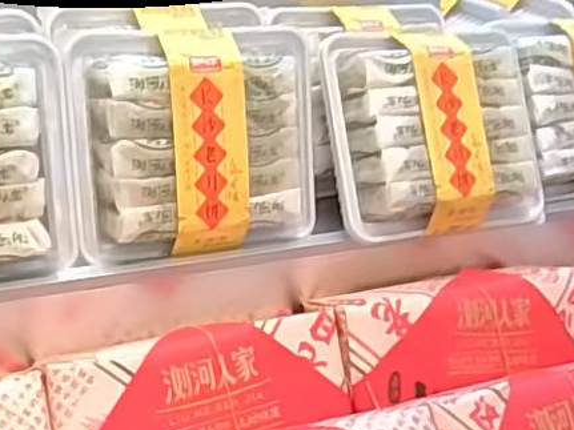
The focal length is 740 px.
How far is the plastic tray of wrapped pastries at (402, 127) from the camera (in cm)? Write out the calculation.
Endpoints: (329, 133), (532, 134)
True size ≈ 14.9 cm
Size in pixels = √((532 − 329)² + (134 − 133)²) = 203 px
Distance = focal length × true size ÷ size in pixels = 740 × 14.9 ÷ 203 = 54.3 cm
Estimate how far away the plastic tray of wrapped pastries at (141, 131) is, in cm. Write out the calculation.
Endpoints: (72, 146), (313, 146)
True size ≈ 15.9 cm
Size in pixels = 313 − 72 = 241 px
Distance = focal length × true size ÷ size in pixels = 740 × 15.9 ÷ 241 = 48.8 cm
